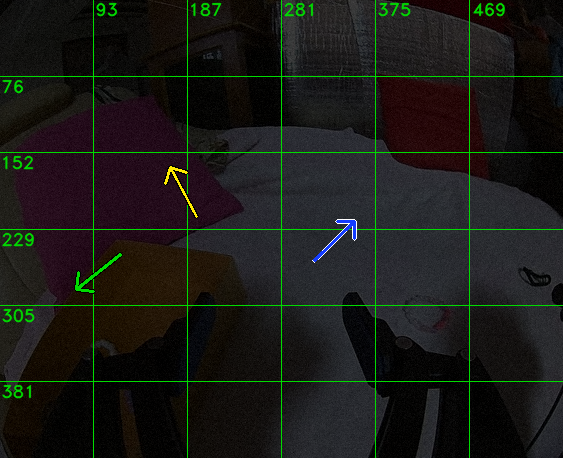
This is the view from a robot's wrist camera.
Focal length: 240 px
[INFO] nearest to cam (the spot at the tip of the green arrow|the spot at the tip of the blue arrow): the spot at the tip of the green arrow
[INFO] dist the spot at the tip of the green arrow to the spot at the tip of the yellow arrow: 254 millimeters
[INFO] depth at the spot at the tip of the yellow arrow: 373 millimeters
